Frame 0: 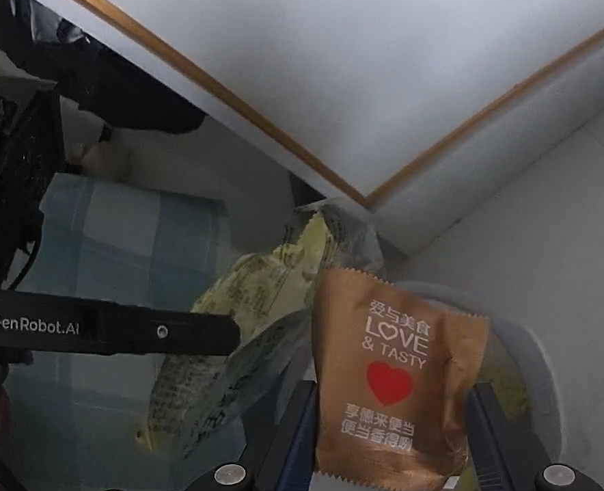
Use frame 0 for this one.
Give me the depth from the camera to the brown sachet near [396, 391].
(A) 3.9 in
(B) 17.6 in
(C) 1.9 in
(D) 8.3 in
A
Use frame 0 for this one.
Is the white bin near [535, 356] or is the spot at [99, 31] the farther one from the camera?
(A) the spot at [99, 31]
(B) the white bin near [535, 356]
A
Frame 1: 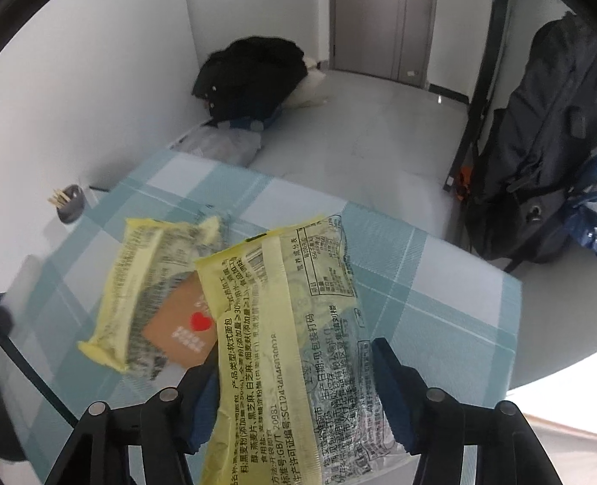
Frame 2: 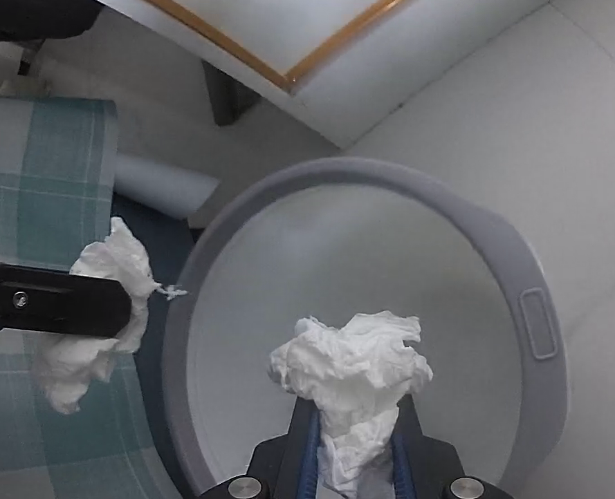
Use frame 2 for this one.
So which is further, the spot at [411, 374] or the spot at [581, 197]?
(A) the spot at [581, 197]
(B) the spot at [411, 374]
A
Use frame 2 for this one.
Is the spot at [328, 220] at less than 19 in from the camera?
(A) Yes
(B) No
A
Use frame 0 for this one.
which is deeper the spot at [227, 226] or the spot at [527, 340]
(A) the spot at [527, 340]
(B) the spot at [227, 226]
B
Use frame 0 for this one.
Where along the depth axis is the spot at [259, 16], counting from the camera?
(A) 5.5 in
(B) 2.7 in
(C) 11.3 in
C
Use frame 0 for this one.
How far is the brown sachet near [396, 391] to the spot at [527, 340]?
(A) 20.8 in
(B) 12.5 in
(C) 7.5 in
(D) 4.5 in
D
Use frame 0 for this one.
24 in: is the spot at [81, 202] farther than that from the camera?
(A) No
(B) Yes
A
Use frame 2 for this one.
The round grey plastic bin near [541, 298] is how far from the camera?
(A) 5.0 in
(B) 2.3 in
A
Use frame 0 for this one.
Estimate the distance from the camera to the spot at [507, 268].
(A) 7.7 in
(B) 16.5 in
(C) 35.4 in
B
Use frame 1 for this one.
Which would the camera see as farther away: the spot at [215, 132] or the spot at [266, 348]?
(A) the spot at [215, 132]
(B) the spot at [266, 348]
A
